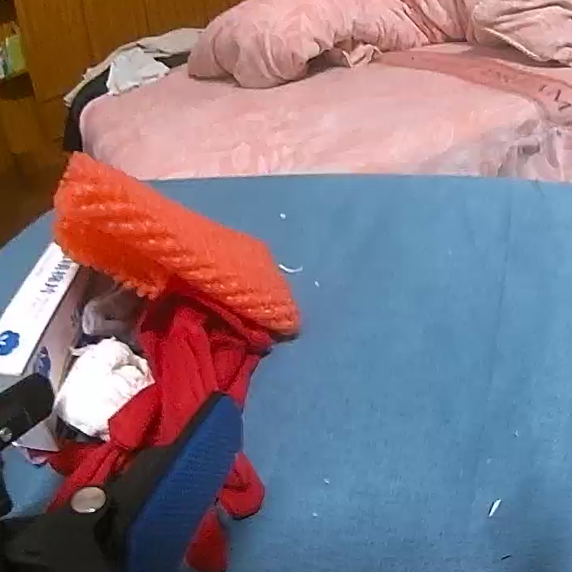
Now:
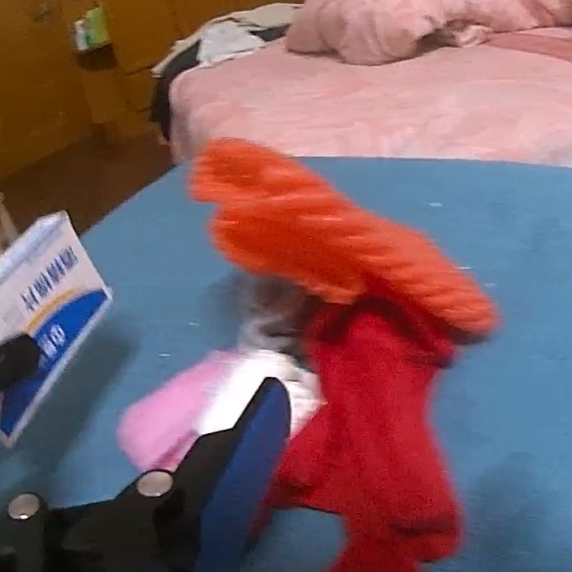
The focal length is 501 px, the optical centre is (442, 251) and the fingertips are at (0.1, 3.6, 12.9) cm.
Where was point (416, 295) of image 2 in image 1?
[216, 293]
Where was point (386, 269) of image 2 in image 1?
[186, 271]
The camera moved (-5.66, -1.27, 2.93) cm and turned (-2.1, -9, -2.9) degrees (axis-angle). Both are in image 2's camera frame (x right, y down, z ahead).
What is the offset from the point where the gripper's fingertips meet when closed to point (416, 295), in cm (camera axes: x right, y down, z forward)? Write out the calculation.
In image 1: (216, 293)
Lens distortion: too large to triangulate
Estimated depth ≈ 20.8 cm
Right of the camera = (x - centre x) × depth / focal length = (416 - 442) × 20.8 / 501 = -1.1 cm
Down from the camera = (y - centre y) × depth / focal length = (295 - 251) × 20.8 / 501 = 1.8 cm
From the fingertips = (right, down, depth) - fingertips = (-1.1, 1.8, 20.8) - (0.1, 3.6, 12.9) = (-1.2, -1.8, 7.9) cm
Between the fingers? no
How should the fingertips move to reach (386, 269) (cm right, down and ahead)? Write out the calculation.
In image 1: (186, 271)
Lens distortion: too large to triangulate
Estimated depth ≈ 19.6 cm
Right of the camera = (x - centre x) × depth / focal length = (386 - 442) × 19.6 / 501 = -2.2 cm
Down from the camera = (y - centre y) × depth / focal length = (269 - 251) × 19.6 / 501 = 0.7 cm
From the fingertips = (right, down, depth) - fingertips = (-2.2, 0.7, 19.6) - (0.1, 3.6, 12.9) = (-2.3, -2.9, 6.7) cm
Between the fingers? no
